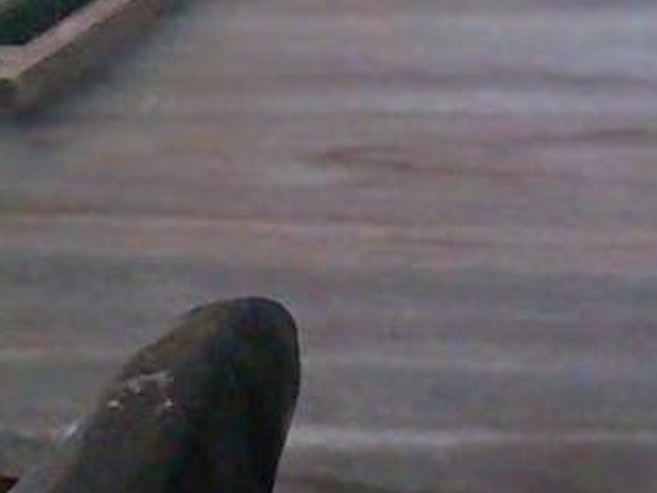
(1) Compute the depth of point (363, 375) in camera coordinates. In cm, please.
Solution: 17.6cm.
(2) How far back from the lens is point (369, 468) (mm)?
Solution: Depth: 158mm.
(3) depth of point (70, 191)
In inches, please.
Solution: The camera is 9.8in from point (70, 191).
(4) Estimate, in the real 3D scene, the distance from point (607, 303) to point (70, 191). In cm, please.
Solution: About 14.8cm, straight-line.
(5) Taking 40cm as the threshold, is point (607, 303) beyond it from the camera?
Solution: No
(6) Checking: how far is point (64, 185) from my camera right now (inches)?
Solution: Maybe 10.0in.
